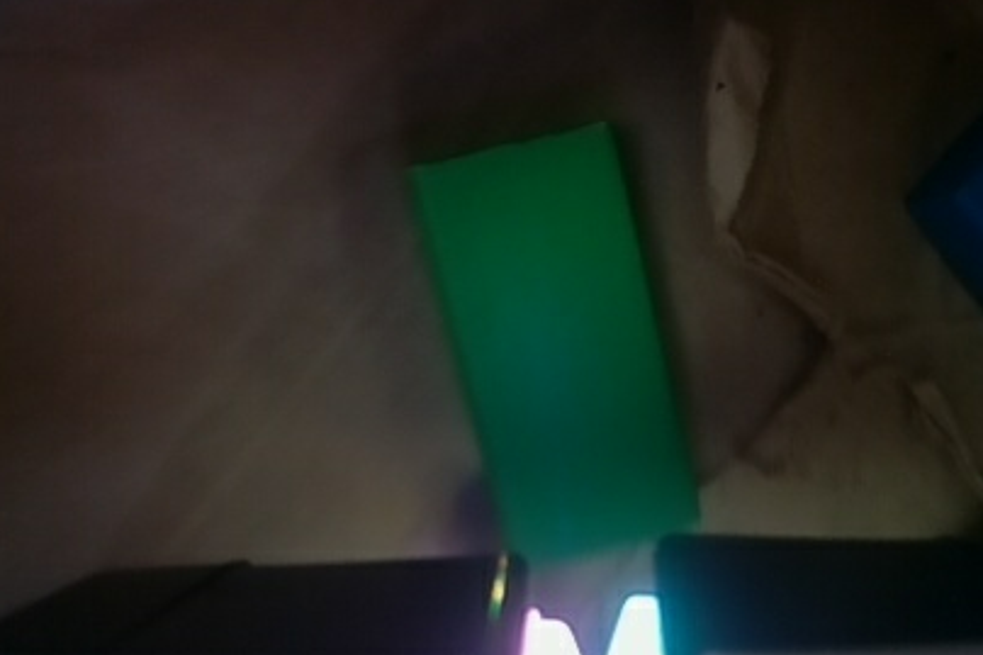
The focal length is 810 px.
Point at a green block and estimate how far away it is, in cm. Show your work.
Position in the image: (526, 220)
Endpoints: (508, 145), (603, 545)
Size in the image = √((603 - 508)² + (545 - 145)²) = 411 px
Actual size ≈ 5.0 cm
Depth = focal length · actual size / size in the image = 810 · 5.0 / 411 = 9.9 cm
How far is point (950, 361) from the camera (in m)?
0.115
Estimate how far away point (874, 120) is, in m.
0.108
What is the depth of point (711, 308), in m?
0.111
